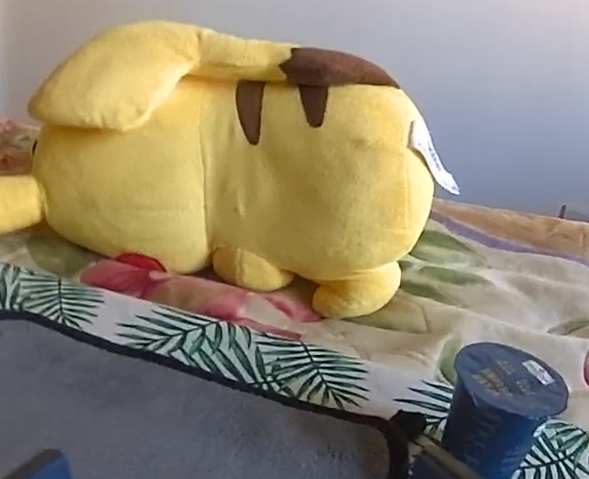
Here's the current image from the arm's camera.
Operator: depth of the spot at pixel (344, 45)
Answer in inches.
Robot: 56.7 inches
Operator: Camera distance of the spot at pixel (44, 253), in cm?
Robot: 51.4 centimeters
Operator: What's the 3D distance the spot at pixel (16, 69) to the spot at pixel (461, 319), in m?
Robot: 1.661 meters
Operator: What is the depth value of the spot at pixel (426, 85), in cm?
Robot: 142.1 centimeters
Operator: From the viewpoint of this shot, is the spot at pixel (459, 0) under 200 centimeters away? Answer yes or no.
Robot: yes
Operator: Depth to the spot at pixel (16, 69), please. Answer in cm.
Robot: 170.7 centimeters
